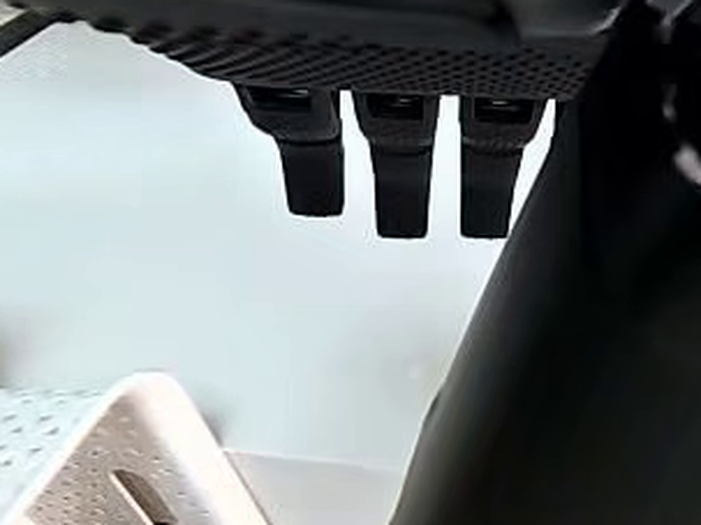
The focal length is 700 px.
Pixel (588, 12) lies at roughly 5.7 centimetres from the camera.
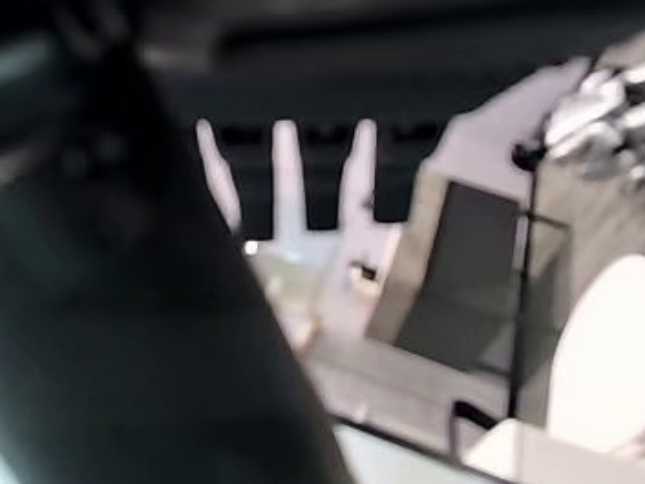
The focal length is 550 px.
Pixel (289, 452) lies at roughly 7.6 centimetres from the camera.
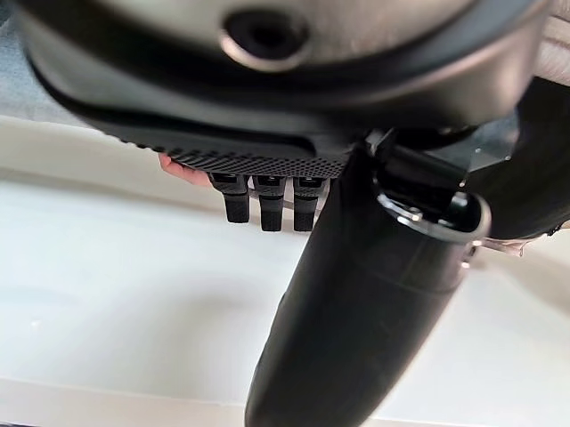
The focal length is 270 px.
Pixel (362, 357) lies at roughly 7.0 centimetres from the camera.
